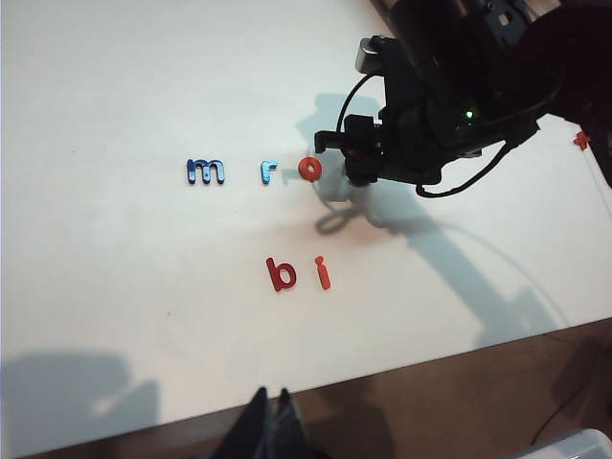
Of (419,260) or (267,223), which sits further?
(419,260)

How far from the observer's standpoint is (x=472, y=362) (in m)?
1.27

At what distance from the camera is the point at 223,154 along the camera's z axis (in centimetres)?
43.5

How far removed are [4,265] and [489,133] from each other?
0.37 meters

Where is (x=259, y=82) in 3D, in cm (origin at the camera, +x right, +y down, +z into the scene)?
(-5.1, -16.1, 48.0)

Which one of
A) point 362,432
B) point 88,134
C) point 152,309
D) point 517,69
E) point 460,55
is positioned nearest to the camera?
point 517,69

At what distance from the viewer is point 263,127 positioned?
0.46m

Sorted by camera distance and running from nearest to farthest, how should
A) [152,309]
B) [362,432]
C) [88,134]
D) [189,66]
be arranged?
[152,309] → [88,134] → [189,66] → [362,432]

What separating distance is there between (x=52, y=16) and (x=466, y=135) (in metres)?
0.41

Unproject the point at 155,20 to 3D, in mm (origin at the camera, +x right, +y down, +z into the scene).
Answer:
(-159, -221, 467)

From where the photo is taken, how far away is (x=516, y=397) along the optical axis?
1274mm

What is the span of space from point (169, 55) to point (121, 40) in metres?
0.05

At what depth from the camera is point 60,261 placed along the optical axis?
357 millimetres

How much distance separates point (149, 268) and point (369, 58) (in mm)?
262

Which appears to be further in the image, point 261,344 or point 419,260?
point 419,260

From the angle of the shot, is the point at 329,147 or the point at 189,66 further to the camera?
the point at 189,66

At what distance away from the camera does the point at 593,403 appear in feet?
4.43

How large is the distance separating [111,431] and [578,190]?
23.70 inches

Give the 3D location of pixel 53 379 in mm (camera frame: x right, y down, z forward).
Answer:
(-187, 111, 327)

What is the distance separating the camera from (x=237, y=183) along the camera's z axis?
42.8 cm

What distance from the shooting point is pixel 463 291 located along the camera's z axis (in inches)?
18.29

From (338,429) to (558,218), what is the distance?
2.584ft

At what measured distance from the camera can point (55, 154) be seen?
15.18 inches
